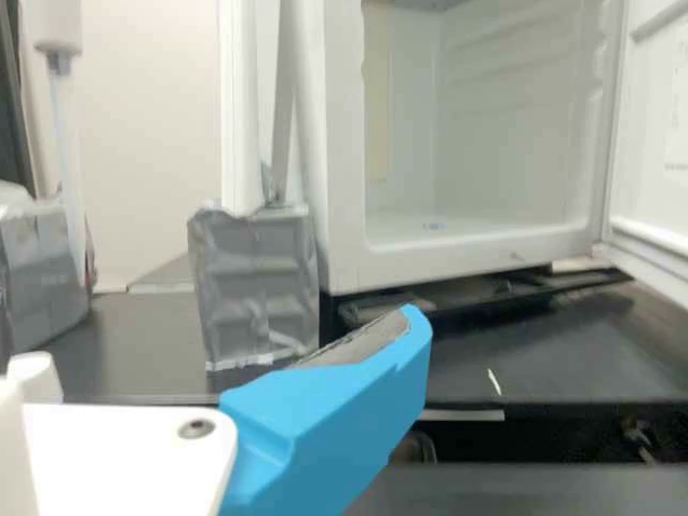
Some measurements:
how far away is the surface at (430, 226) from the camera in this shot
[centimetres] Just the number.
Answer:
50.6
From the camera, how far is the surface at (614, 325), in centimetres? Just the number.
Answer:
39.9
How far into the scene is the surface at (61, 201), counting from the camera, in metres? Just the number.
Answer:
0.436
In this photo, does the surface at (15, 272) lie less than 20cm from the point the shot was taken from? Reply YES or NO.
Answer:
NO
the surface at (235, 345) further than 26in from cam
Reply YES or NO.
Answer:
NO
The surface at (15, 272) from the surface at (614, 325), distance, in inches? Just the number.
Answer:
19.2
